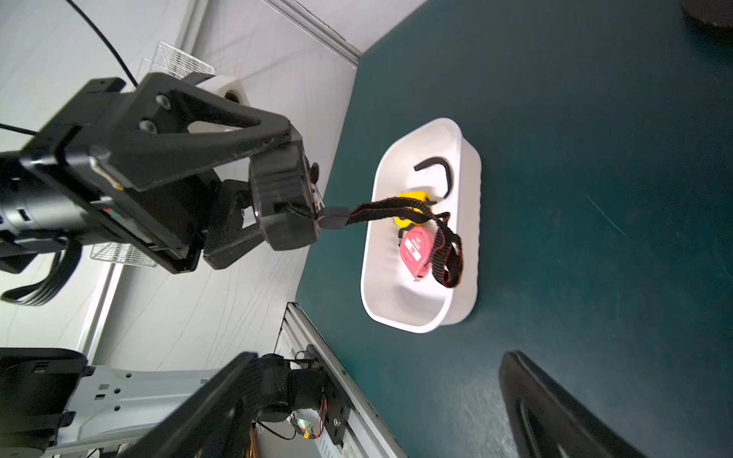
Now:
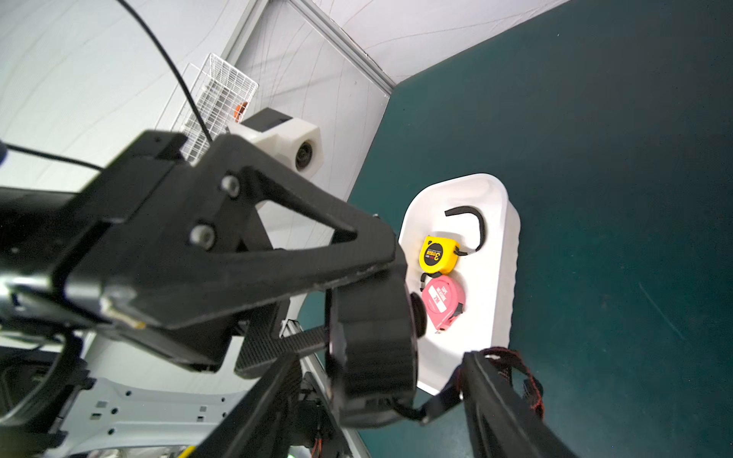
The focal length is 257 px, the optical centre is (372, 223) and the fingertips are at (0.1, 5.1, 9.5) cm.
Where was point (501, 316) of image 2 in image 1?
[467, 249]
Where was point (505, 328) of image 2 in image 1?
[472, 261]
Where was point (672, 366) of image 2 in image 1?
[615, 261]
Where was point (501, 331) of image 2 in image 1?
[468, 263]
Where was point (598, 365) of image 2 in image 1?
[554, 276]
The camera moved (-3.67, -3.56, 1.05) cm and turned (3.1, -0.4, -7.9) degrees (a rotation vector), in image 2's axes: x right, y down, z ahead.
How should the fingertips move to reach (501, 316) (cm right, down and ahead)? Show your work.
Same point in image 1: (467, 249)
Lens distortion: small, but non-square pixels can throw off triangulation
Depth by eye ≈ 27.1 cm
Right of the camera ≈ 13.6 cm
Down from the camera ≈ 9.1 cm
Offset = (right, down, depth) - fingertips = (13.6, 9.1, 27.1) - (0.1, 5.1, 9.5) = (13.5, 4.0, 17.6) cm
Between the fingers? no
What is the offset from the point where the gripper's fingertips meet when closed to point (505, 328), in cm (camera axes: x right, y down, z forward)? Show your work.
Same point in image 1: (472, 261)
Lens distortion: small, but non-square pixels can throw off triangulation
Depth by eye ≈ 28.2 cm
Right of the camera ≈ 14.6 cm
Down from the camera ≈ 10.7 cm
Offset = (right, down, depth) - fingertips = (14.6, 10.7, 28.2) - (0.1, 5.1, 9.5) = (14.5, 5.6, 18.7) cm
Between the fingers? no
